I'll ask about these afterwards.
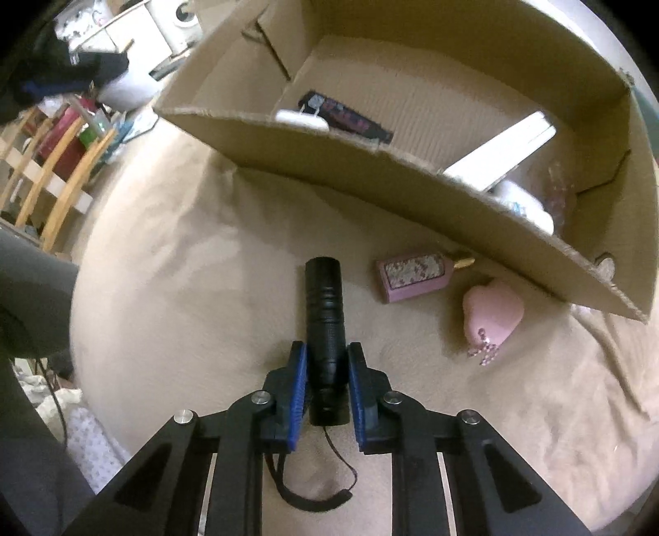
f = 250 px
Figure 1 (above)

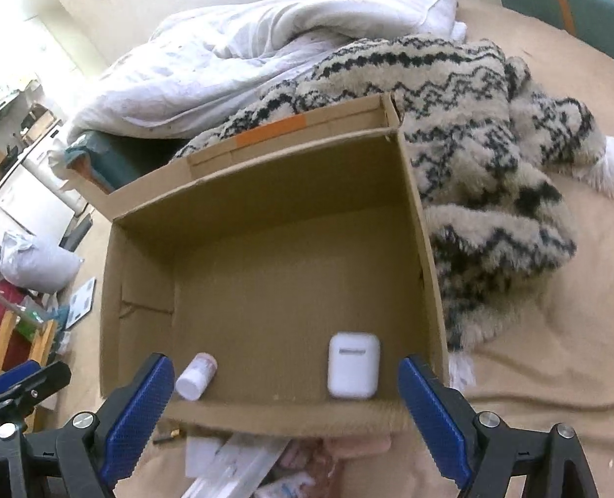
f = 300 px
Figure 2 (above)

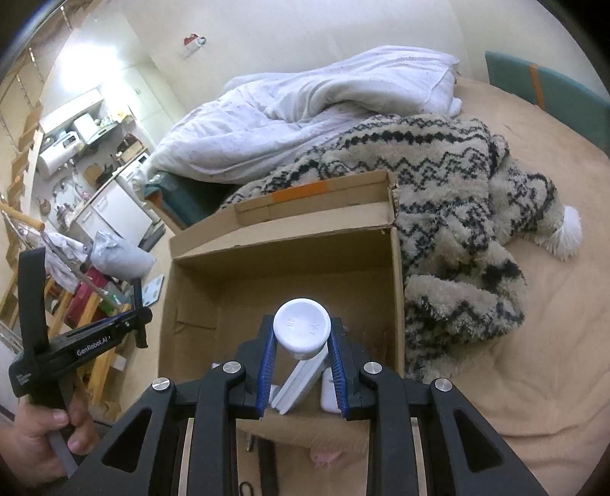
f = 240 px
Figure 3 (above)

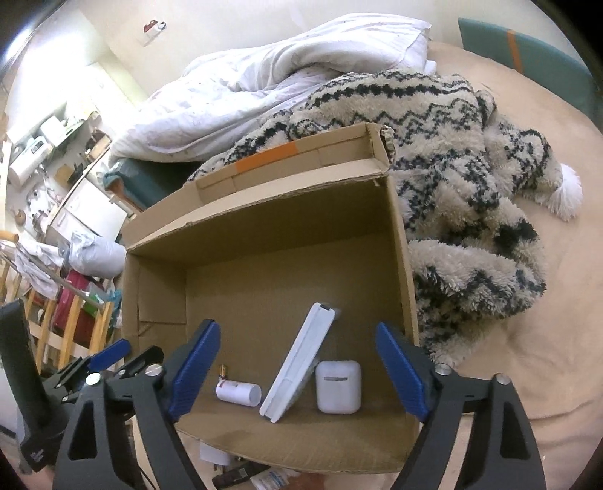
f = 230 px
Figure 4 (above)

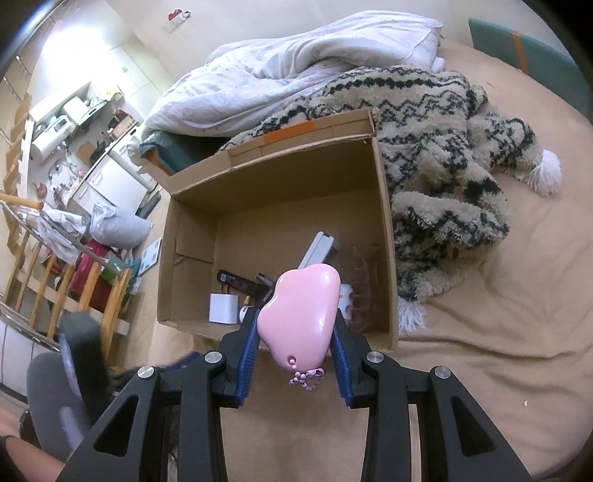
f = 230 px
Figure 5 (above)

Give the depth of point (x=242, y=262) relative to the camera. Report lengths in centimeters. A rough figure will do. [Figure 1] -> 16 cm.
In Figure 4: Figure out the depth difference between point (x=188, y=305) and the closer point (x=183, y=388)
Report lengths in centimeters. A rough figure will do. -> 23 cm.
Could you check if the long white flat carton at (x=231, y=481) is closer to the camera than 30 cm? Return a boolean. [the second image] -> True
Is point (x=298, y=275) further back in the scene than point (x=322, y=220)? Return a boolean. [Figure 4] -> True
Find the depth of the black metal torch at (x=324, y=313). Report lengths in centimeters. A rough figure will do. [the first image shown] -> 12 cm.
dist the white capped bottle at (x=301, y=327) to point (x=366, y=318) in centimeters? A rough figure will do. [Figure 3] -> 18 cm.
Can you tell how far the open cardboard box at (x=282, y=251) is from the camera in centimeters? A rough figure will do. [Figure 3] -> 25 cm.
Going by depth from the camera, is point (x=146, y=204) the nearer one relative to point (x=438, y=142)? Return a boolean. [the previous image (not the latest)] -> False
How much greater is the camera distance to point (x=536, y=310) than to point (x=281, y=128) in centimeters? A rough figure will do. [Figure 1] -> 6 cm.
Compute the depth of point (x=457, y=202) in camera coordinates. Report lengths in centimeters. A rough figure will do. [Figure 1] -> 8 cm.
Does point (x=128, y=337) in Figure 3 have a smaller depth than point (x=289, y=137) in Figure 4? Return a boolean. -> False
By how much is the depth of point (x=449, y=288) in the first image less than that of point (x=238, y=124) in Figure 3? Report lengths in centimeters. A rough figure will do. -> 51 cm.
